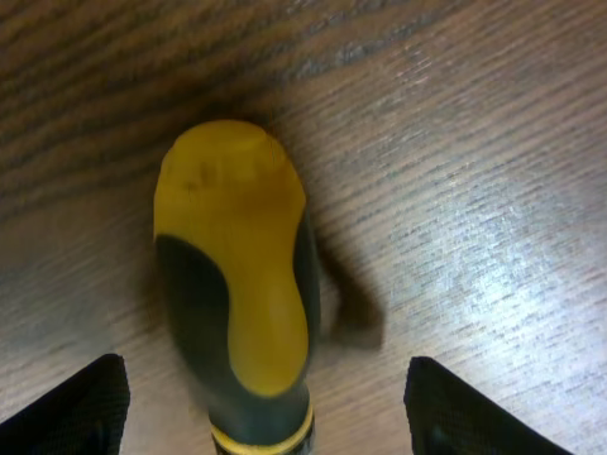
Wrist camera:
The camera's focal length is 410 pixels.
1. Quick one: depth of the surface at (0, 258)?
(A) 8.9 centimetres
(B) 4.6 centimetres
(A)
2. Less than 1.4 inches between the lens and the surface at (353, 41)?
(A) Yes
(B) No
(B)
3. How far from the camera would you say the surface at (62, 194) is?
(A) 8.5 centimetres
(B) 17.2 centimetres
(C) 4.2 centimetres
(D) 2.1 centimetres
(A)
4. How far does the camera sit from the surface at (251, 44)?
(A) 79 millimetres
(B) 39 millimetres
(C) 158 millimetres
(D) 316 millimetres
(A)
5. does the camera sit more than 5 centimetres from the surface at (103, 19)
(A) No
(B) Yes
(B)
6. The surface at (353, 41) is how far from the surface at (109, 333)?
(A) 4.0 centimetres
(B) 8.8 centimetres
(B)
